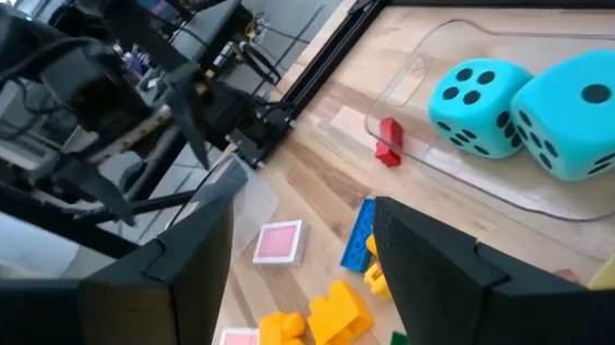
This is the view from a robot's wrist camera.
**Question:** If you push the blue brick at 357,256 sideways from its right side, as seen from the camera, does it move away from the gripper or toward the gripper?
A. away from the gripper
B. toward the gripper
**Answer:** B

**Question:** For a vector drawn from the turquoise die at 476,88 to the blue brick at 357,256 in image coordinates, does its horizontal component point left or right?
A. right
B. left
**Answer:** B

**Question:** Which way, left or right, should a helper shove the turquoise die at 476,88, as seen by the camera, so the gap between it and the gripper grows?
A. right
B. left
**Answer:** A

